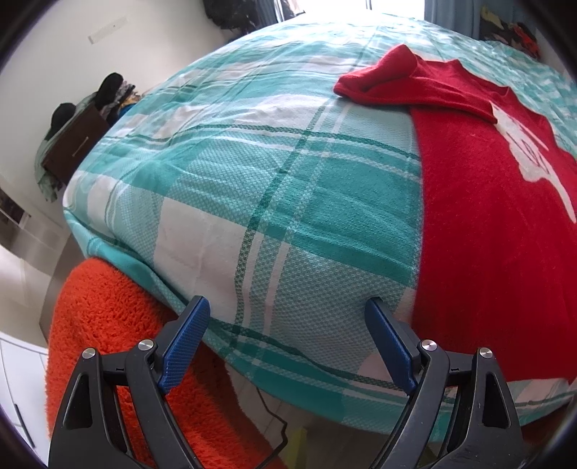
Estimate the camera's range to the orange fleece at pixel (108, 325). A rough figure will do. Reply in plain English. Looks like 111 millimeters.
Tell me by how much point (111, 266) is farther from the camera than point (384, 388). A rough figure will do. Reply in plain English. Point (111, 266) sits 36 millimeters further back.
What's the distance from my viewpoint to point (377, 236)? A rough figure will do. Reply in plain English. 116 millimeters, roughly.
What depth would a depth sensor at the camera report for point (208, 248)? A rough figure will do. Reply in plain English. Point (208, 248) sits about 137 millimeters away.
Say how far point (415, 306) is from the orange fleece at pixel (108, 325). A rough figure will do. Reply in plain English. My estimate is 196 millimeters.
